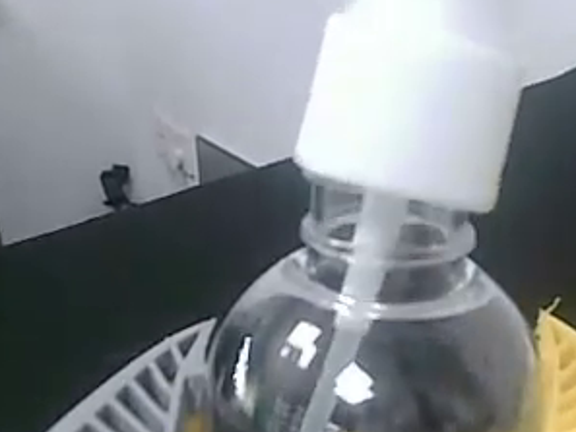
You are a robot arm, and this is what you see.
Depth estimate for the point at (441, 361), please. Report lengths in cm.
Roughly 10 centimeters.
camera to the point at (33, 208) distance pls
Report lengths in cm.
Roughly 172 centimeters.
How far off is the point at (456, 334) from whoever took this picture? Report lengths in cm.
Roughly 10 centimeters.
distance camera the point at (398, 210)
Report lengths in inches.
Roughly 4 inches.
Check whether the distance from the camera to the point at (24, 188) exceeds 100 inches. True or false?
False.
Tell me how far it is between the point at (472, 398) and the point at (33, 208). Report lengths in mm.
Roughly 1698 millimeters.
